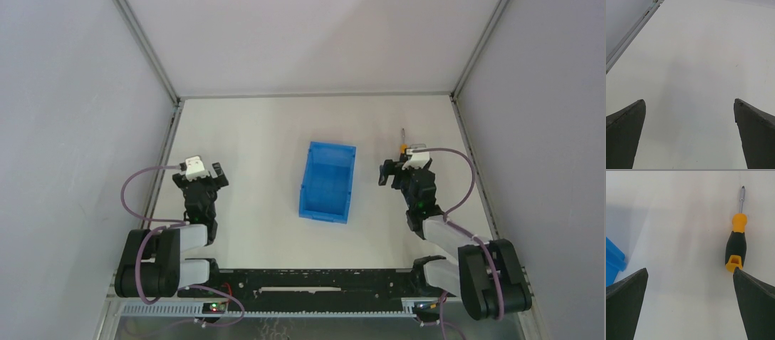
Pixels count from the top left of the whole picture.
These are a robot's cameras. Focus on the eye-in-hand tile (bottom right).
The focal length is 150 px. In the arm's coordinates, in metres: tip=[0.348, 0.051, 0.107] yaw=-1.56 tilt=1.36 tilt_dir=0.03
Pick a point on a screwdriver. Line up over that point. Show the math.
Screwdriver: at (736, 249)
Where the gripper would land: (695, 293)
Error right in the image ≈ 0.064 m
Error up in the image ≈ 0.057 m
Image right, in the arm's axes = (cos(yaw), sin(yaw)) = (cos(-1.56), sin(-1.56)) = (0.011, -1.000)
Image up, in the arm's axes = (-sin(yaw), cos(yaw)) = (1.000, 0.011)
Move = error right · image right + error up · image up = 0.064 · (0.011, -1.000) + 0.057 · (1.000, 0.011) = (0.058, -0.063) m
Goal = tip + move = (0.348, 0.051) + (0.058, -0.063) = (0.406, -0.012) m
Length of the move = √(0.058² + (-0.063)²) = 0.086 m
Lined up to begin with (within 0.02 m)? 0.086 ≥ 0.02, so no
